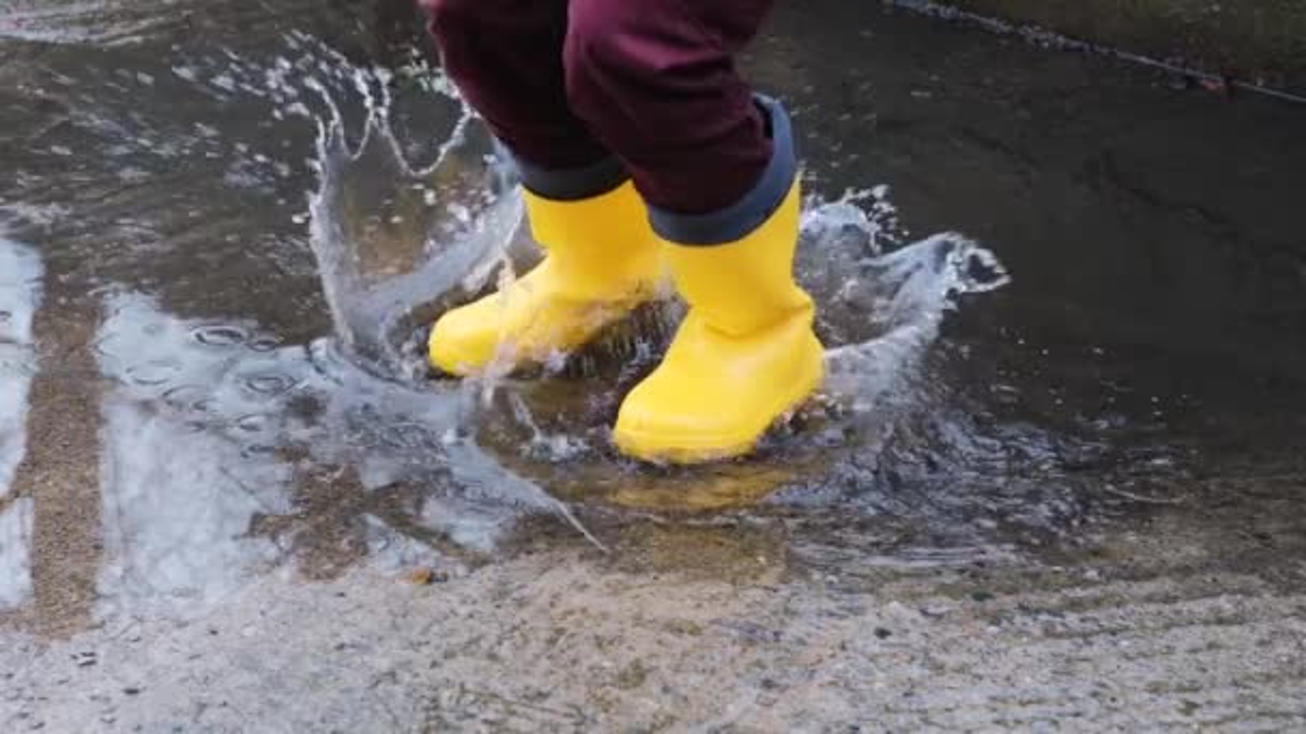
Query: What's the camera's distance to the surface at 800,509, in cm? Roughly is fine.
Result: 155
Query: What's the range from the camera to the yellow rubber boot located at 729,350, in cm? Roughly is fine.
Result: 168
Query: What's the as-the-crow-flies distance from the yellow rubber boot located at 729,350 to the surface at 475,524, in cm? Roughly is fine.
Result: 24
